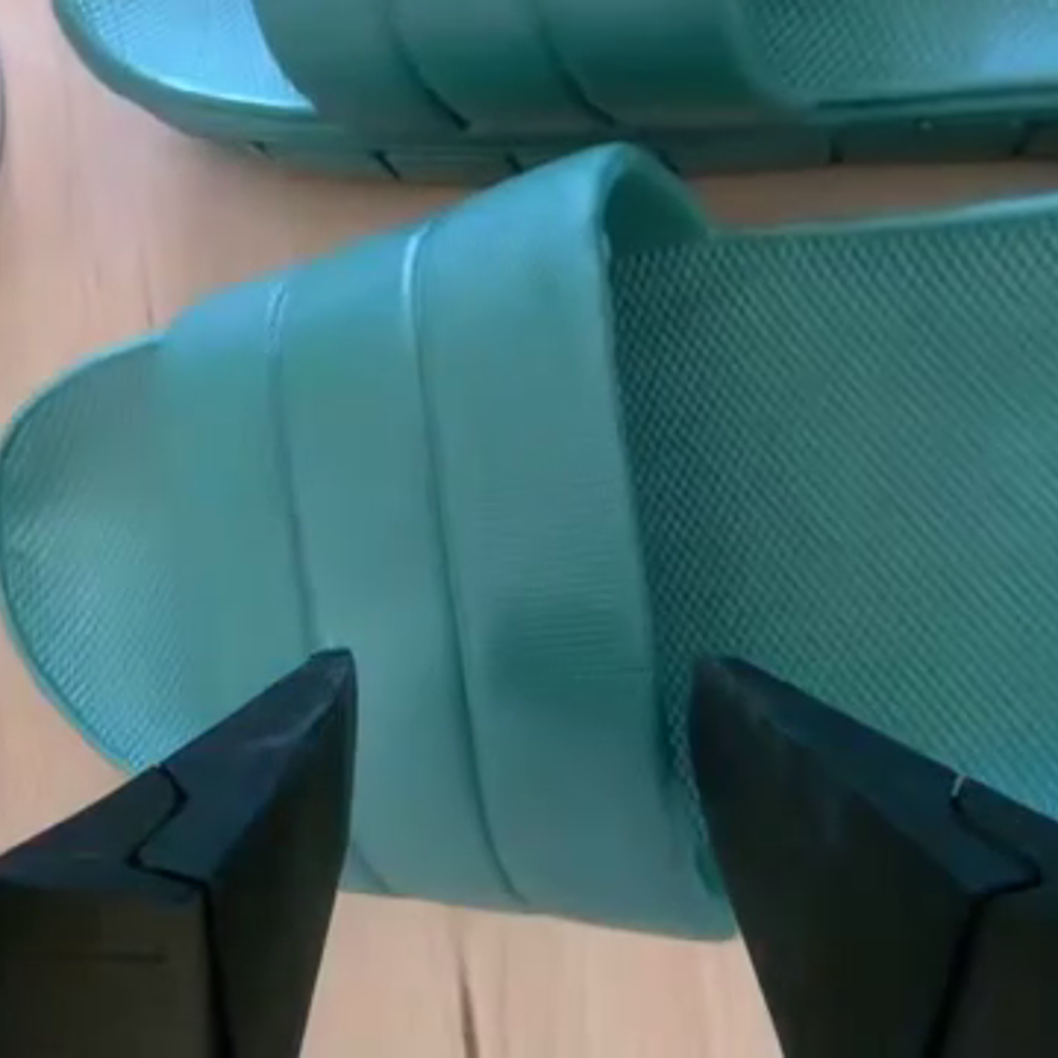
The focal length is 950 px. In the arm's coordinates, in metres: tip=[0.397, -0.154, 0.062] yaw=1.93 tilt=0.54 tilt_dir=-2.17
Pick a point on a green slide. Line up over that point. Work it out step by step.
Green slide: pixel (459, 559)
Where the gripper would land: (542, 699)
Error right in the image ≈ -0.010 m
Error up in the image ≈ 0.018 m
Image right, in the arm's axes = (cos(yaw), sin(yaw)) = (cos(1.93), sin(1.93)) = (-0.352, 0.936)
Image up, in the arm's axes = (-sin(yaw), cos(yaw)) = (-0.936, -0.352)
Move = error right × image right + error up × image up = -0.010 × (-0.352, 0.936) + 0.018 × (-0.936, -0.352) = (-0.013, -0.016) m
New position = tip + move = (0.397, -0.154) + (-0.013, -0.016) = (0.384, -0.170) m
Distance to move = √((-0.013)² + (-0.016)²) = 0.021 m
Lined up before moving (within 0.02 m)? 0.021 ≥ 0.02, so no
